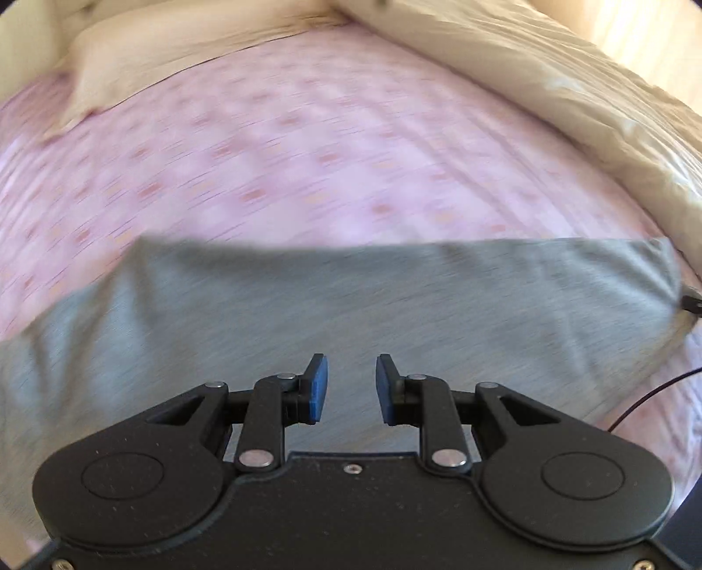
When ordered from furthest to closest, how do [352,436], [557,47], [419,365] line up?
1. [557,47]
2. [419,365]
3. [352,436]

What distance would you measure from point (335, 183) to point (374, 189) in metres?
0.037

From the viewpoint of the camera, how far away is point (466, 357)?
227 mm

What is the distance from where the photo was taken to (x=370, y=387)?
212 millimetres

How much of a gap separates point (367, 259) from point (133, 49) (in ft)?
1.904

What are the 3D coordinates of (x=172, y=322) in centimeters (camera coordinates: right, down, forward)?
(-13.2, 2.6, 21.2)

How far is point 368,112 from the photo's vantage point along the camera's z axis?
1.215 feet

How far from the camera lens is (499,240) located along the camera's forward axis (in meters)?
0.278

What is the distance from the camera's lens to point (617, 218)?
335 mm

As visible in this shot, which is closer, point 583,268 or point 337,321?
point 337,321

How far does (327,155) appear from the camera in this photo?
318mm

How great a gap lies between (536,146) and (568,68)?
0.356 meters

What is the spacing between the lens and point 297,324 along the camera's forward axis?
22.6 centimetres

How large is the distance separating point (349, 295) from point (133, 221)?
0.220 m

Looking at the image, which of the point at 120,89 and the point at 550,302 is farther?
the point at 120,89

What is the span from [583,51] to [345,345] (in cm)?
102.3

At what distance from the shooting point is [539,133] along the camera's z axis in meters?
0.411

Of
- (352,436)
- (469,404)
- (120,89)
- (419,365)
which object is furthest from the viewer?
(120,89)

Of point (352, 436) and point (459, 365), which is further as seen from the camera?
point (459, 365)

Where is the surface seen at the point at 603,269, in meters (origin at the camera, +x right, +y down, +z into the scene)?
(0.271, -0.018, 0.279)

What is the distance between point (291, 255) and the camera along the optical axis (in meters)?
0.245

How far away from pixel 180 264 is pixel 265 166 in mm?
140

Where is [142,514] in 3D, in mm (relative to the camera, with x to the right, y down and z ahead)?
(-37, 41, 38)
